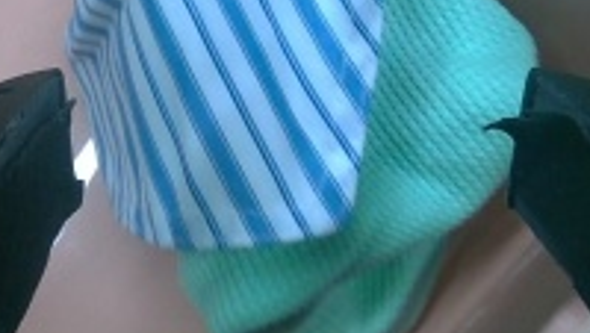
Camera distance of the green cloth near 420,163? 152 mm.
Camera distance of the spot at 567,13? 155 mm.
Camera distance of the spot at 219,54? 129 mm.
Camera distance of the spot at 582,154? 89 mm.
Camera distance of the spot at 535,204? 102 mm.
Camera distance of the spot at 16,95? 89 mm.
